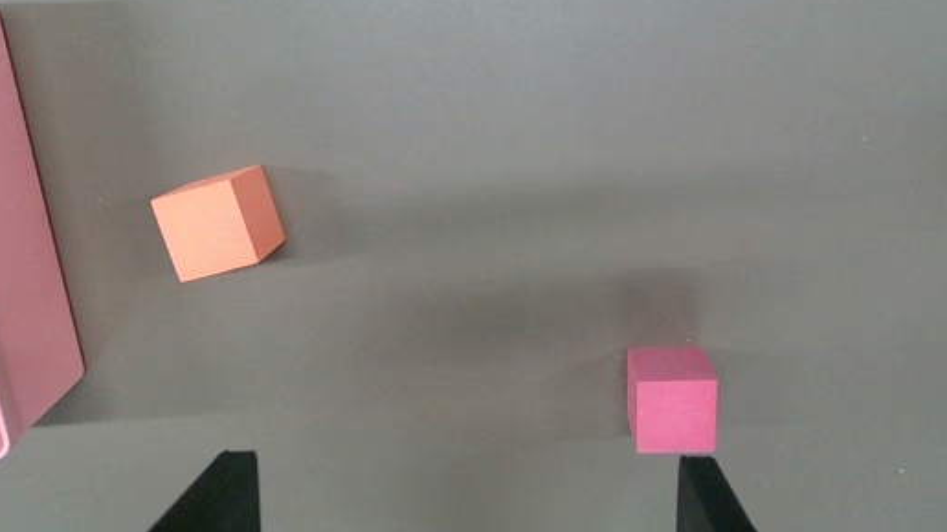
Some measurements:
What is the current distance between the fingertips and the red block located at (670,378)? I need it in m. No need to be exact.
0.39 meters.
